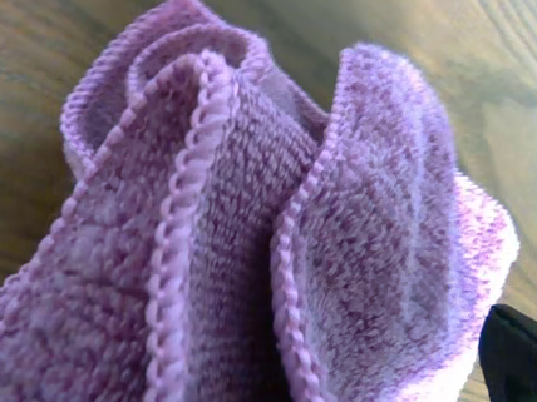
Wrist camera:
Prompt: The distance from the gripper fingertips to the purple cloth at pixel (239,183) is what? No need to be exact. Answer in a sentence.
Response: The gap between the jaw tips and the purple cloth is about 2 inches.

